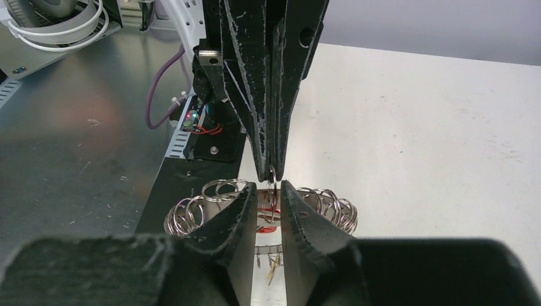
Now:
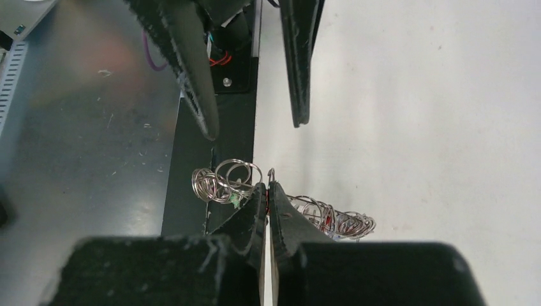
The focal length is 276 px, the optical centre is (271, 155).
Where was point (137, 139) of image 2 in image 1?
[109, 190]
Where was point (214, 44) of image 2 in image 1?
[207, 116]
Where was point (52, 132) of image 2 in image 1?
[13, 170]
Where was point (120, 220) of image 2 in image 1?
hidden
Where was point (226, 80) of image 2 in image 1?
[213, 148]
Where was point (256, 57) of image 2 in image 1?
[244, 134]
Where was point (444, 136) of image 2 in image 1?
[406, 227]
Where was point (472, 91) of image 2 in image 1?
[427, 191]
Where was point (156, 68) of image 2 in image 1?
[150, 126]
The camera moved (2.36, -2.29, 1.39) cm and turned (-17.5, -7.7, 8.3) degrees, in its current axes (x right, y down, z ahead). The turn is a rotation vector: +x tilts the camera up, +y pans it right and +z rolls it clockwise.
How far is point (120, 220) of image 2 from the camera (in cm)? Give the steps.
Match in image 1: hidden, so can't triangulate
Estimated depth ≈ 40.7 cm
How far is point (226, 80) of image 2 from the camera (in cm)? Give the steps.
Match in image 1: (213, 148)
Lens distortion: small
With the camera's turn undone = (213, 148) rotated by (17.5, 7.7, -8.3) degrees = (242, 68)
Shift in x = 242 − 226 = 16 px
Pixels from centre = 242 − 271 = -29 px
Depth = (focal length × move right − pixels from centre × move ahead) ÷ shift = (276 × 2.36 − (-29) × 1.39) ÷ 16 = (651.36 − (-40.31)) ÷ 16 = 691.67 ÷ 16 = 43.2 cm
